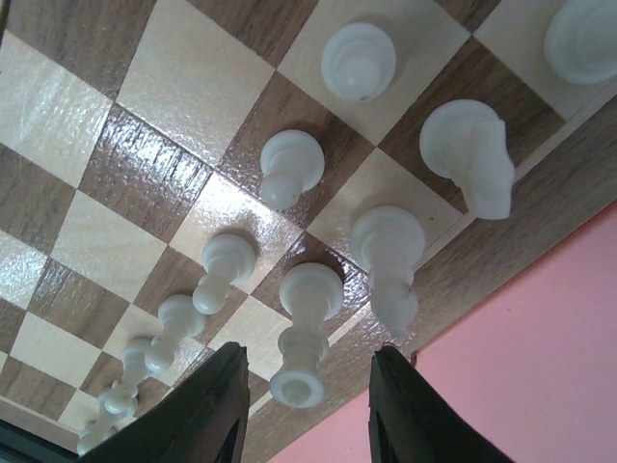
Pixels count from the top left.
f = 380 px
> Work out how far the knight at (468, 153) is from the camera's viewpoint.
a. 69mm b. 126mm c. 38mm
a. 69mm
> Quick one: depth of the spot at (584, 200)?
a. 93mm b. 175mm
a. 93mm
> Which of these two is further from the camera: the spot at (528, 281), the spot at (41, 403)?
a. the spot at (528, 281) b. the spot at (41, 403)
b. the spot at (41, 403)
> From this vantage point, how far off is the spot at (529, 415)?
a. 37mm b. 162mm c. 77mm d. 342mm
b. 162mm
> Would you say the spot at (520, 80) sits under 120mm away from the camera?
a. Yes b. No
a. Yes
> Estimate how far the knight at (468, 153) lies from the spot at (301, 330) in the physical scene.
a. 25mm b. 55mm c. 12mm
b. 55mm
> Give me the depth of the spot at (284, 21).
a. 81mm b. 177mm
a. 81mm
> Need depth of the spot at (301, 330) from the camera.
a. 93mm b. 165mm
a. 93mm
